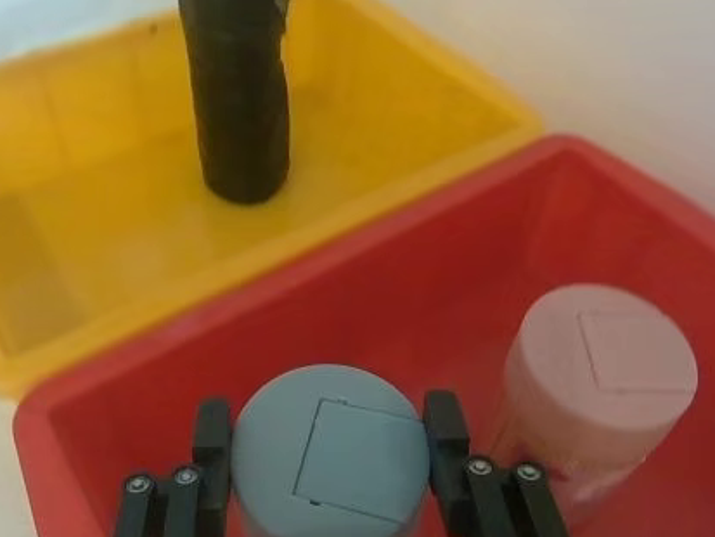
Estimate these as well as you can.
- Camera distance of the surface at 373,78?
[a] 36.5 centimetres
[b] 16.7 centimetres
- a
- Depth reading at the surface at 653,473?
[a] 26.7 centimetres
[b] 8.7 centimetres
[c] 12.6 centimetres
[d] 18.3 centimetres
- a
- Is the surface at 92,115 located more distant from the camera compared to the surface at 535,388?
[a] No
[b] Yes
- b
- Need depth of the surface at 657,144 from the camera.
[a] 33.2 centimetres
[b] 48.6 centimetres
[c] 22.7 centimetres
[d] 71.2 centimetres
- a
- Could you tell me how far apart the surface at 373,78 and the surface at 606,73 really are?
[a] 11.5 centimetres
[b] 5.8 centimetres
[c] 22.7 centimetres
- a
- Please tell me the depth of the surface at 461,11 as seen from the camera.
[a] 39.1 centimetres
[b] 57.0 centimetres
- a
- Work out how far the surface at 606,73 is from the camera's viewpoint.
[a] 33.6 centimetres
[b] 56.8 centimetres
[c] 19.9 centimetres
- a
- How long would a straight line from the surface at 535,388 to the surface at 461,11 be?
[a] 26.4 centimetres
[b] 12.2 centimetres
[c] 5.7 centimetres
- a
